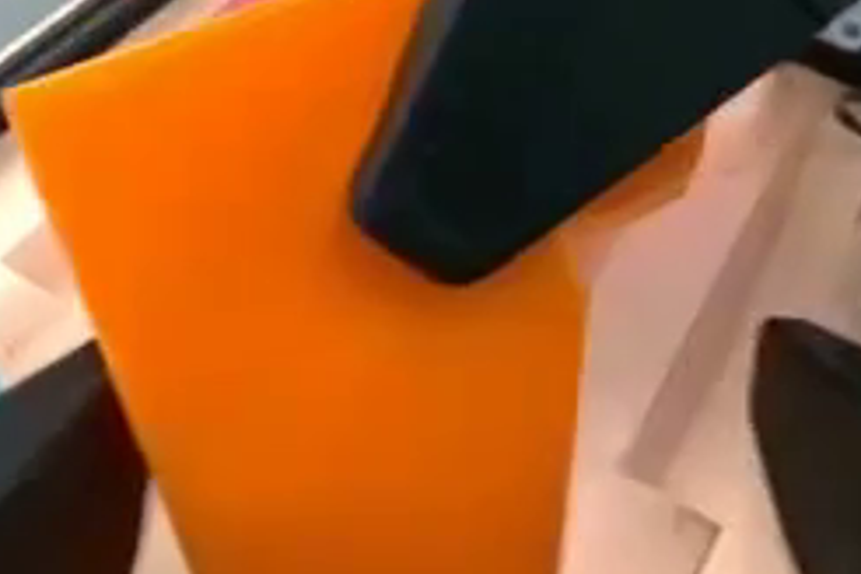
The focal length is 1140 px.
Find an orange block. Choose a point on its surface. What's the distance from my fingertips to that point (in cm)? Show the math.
Where the fingertips would meet: pixel (468, 366), depth ≈ 11.0 cm
Orange block: pixel (348, 397), depth ≈ 8.9 cm
Forward = object depth - fingertip depth = 8.9 - 11.0 = -2.1 cm
Right of the fingertips ≈ -1.1 cm
Down from the fingertips ≈ -0.1 cm
Total distance = √(forward² + right² + down²) = √((-2.1)² + (-1.1)² + (-0.1)²) = 2.4 cm
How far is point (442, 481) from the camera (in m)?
0.091
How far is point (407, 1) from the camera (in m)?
0.089
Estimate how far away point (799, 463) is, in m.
0.097
